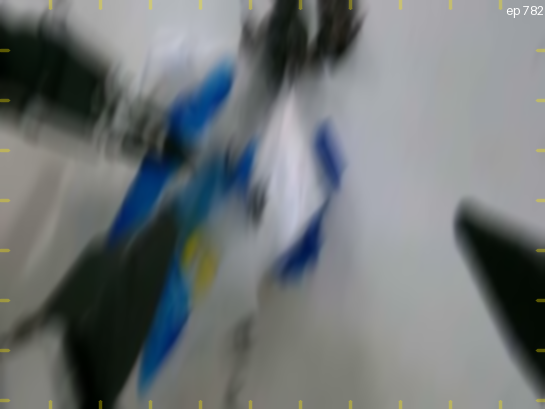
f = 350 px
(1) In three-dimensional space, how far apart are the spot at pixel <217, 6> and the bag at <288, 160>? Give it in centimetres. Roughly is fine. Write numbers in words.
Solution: Nineteen centimetres.
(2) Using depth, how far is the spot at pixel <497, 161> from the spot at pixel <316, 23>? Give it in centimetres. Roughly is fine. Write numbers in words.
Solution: Twenty-four centimetres.
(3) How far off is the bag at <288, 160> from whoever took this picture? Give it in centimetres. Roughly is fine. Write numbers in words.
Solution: Thirty-nine centimetres.
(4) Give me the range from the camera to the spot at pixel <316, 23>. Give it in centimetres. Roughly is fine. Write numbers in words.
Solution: Forty-two centimetres.
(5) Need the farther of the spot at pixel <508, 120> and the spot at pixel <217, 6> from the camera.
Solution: The spot at pixel <217, 6>.
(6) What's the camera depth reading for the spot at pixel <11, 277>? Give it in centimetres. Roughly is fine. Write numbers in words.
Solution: Sixty-one centimetres.
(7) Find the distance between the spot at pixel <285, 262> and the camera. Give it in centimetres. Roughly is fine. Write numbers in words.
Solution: Forty-four centimetres.
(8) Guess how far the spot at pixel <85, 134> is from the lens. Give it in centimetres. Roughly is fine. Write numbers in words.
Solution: Twenty-five centimetres.
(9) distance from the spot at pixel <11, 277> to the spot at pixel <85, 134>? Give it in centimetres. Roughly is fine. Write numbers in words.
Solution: Fifty centimetres.
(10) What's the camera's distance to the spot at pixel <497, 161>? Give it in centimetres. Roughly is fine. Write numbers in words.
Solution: Thirty-nine centimetres.
